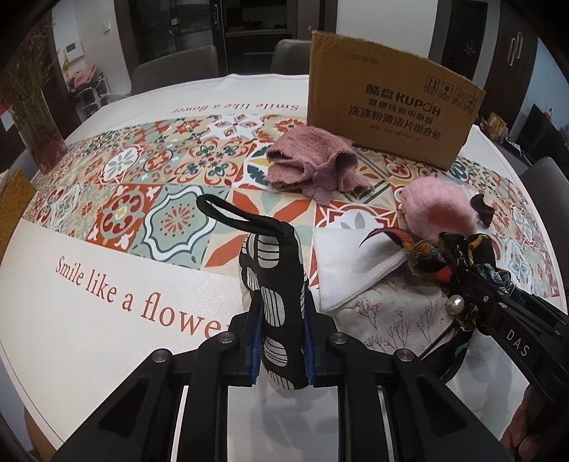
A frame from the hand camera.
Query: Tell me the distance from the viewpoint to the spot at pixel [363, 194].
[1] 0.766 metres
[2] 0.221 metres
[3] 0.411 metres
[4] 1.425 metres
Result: 2
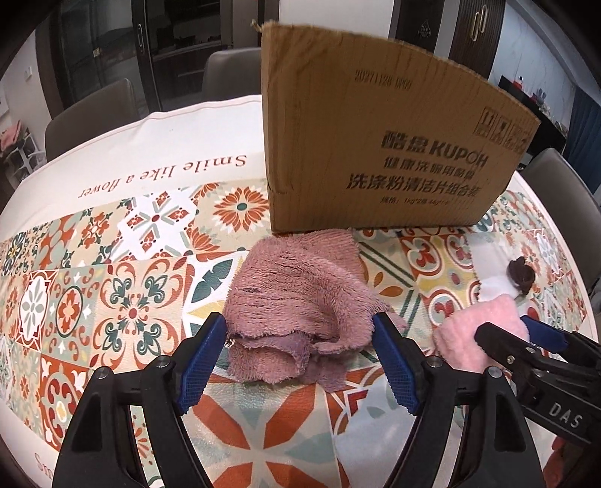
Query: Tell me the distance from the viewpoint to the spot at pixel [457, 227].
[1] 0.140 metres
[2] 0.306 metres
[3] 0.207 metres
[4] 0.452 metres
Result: 3
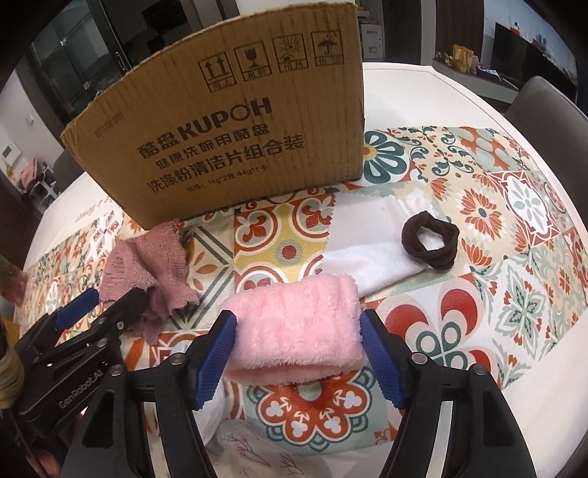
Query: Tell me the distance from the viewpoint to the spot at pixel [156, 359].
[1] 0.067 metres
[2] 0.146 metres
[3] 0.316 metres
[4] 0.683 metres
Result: 2
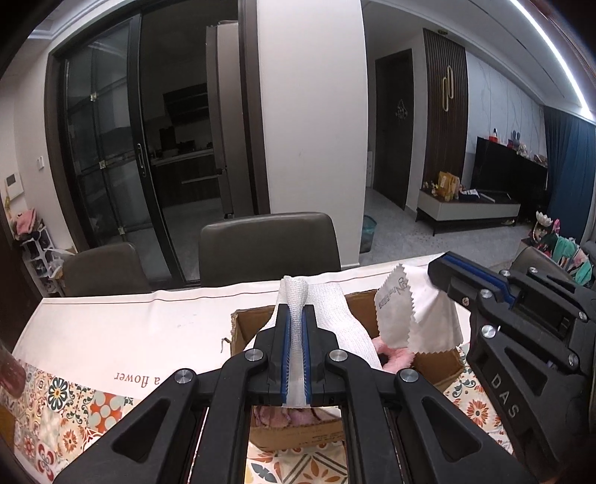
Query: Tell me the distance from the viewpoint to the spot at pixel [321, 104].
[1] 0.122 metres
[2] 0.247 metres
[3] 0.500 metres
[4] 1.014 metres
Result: 4
